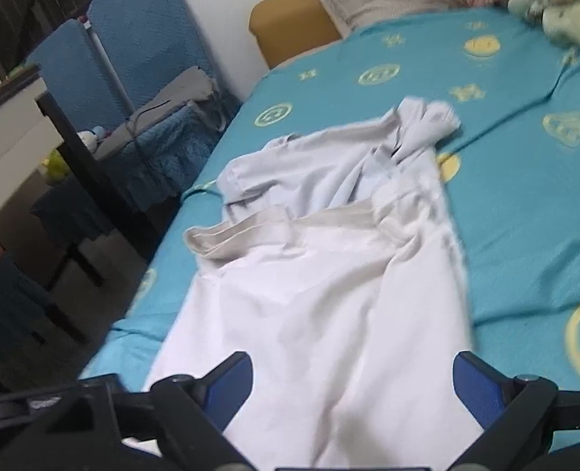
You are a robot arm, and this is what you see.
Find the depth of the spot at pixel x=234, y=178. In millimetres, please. roughly 433 mm
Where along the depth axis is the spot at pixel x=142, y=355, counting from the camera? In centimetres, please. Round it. roughly 37 cm
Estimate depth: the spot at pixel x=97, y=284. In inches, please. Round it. roughly 57 in
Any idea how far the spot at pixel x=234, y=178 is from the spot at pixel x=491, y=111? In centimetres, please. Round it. roughly 32 cm
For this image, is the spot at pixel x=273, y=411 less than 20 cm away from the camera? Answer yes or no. no
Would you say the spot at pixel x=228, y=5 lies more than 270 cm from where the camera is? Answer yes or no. no
